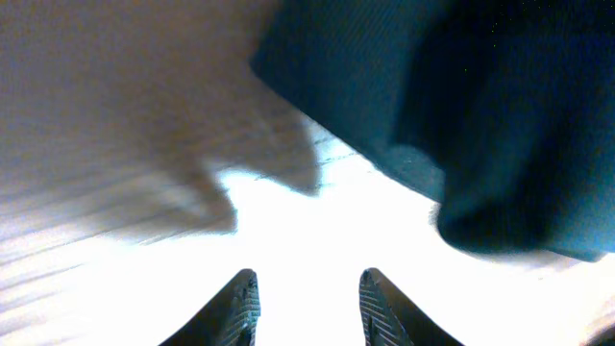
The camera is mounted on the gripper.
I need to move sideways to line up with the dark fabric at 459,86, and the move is 5.1 cm right.
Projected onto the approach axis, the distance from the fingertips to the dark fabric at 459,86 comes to 3.6 cm.
